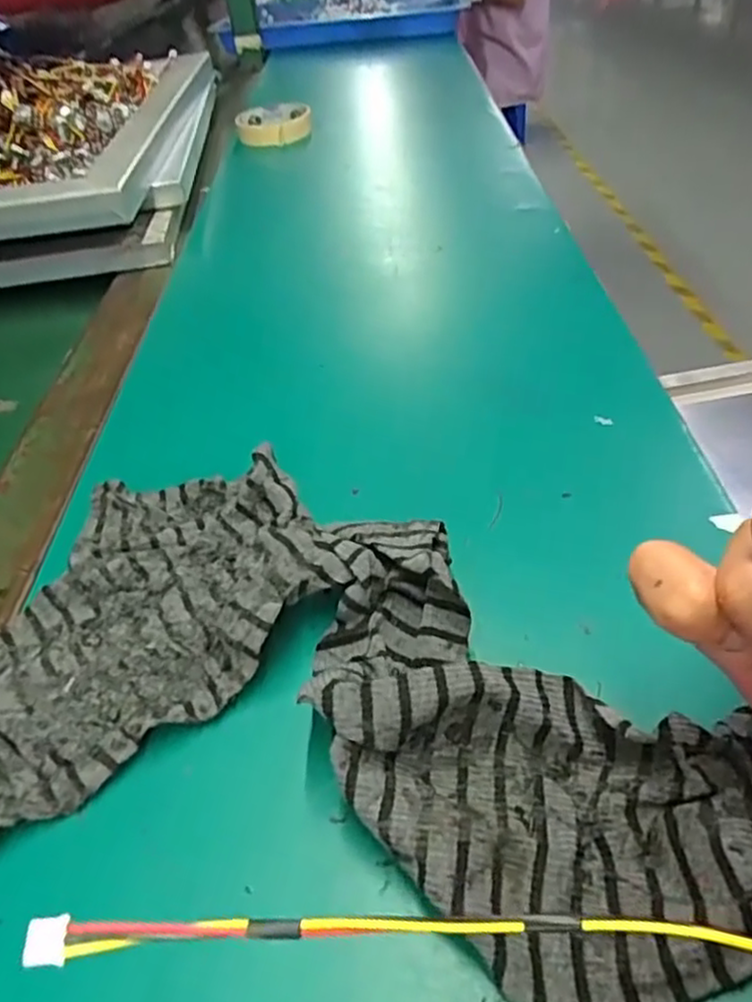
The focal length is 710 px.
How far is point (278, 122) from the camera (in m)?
0.793
